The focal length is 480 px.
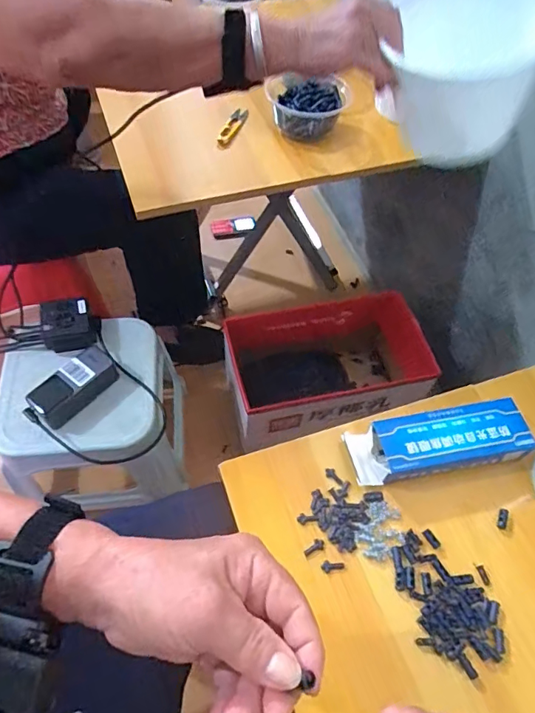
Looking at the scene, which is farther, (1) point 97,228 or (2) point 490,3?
(1) point 97,228

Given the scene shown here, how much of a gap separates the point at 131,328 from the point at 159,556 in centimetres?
65.2

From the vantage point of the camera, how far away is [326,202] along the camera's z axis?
1310 millimetres

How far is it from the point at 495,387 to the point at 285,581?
38.0 cm

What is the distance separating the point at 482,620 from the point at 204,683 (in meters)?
0.559

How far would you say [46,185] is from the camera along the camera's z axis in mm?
820

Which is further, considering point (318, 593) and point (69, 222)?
point (69, 222)

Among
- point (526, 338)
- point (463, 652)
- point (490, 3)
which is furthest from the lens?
point (526, 338)

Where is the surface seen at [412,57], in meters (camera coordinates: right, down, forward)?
(0.144, -0.296, 0.476)

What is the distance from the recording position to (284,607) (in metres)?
0.262

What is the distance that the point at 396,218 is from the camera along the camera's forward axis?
1321mm

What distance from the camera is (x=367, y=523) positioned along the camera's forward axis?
0.449 meters

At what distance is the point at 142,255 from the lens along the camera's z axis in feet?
3.186

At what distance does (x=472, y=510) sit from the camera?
46.1cm

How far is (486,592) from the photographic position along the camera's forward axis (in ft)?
1.379

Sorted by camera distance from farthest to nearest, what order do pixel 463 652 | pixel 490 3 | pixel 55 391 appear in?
pixel 55 391, pixel 490 3, pixel 463 652

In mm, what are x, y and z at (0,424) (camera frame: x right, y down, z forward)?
(-411, 104, 741)

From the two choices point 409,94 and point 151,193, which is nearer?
point 409,94

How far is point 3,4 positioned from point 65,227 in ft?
1.302

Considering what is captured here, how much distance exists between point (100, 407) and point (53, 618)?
52.5cm

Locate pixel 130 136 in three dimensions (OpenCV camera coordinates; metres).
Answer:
(-0.181, -0.292, 0.637)

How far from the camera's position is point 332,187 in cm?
126.9

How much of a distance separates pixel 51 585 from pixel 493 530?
384 mm
